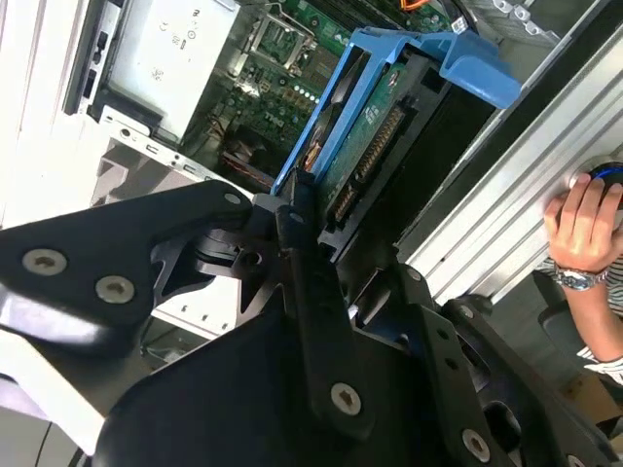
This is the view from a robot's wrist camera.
<question>Please tell me whether the disk near column 376, row 122 or the surface at column 137, row 205 is farther from the camera.
a. the disk near column 376, row 122
b. the surface at column 137, row 205</question>
<answer>a</answer>
<question>What's the depth to the surface at column 421, row 398?
a. 0.35 m
b. 0.08 m
c. 0.04 m
d. 0.17 m</question>
<answer>b</answer>
<question>What's the difference between how far the surface at column 209, row 193 is and how far the surface at column 17, row 316 is from the camera?
a. 0.20 m
b. 0.05 m
c. 0.07 m
d. 0.12 m</question>
<answer>b</answer>
